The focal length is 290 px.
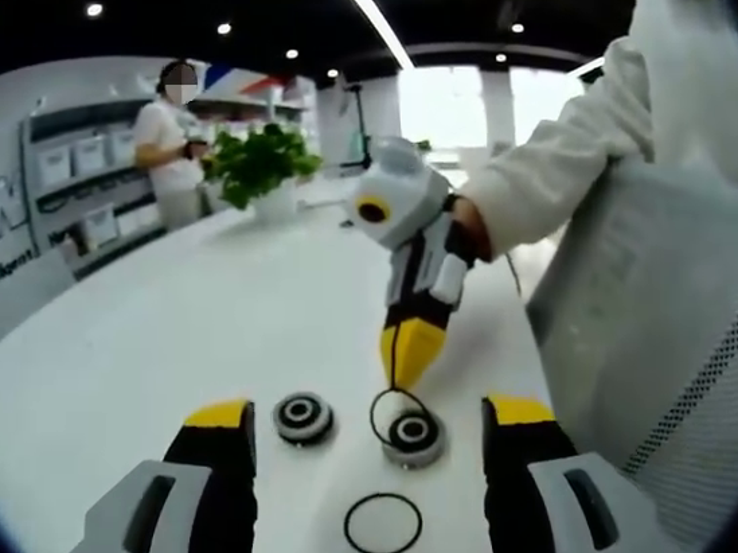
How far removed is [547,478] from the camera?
0.049 meters

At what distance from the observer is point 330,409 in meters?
0.185

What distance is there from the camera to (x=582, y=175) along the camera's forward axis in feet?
0.671

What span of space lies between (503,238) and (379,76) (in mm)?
5350

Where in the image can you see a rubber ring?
[394,415]

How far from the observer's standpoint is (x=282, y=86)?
3365 millimetres

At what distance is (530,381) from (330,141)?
16.413 feet

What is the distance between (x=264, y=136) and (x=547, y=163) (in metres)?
0.724

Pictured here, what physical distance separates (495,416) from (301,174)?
813 millimetres

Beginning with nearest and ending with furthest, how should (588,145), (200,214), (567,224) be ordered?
(588,145)
(567,224)
(200,214)

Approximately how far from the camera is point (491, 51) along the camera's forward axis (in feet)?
10.786

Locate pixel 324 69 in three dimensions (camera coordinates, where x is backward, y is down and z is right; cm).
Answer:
(-405.9, -366.8, -77.2)

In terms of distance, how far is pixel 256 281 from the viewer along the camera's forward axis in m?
0.435

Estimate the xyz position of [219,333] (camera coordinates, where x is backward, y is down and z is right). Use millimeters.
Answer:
(-307, 69, -180)

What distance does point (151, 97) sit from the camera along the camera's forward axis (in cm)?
142.1

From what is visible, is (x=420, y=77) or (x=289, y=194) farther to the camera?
(x=420, y=77)

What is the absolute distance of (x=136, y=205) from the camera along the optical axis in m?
1.938

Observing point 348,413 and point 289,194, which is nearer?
point 348,413
